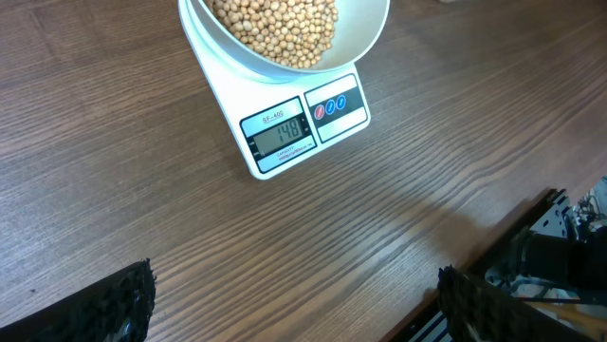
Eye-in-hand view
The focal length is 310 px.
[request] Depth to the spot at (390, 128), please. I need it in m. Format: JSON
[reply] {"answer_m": 0.380}
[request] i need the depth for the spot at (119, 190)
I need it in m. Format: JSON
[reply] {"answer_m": 0.257}
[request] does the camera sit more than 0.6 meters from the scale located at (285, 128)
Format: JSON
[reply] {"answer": false}
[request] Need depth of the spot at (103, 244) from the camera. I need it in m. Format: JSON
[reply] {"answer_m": 0.252}
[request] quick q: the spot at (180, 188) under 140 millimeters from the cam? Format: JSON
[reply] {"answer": false}
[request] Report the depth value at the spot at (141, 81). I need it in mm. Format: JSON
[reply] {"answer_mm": 266}
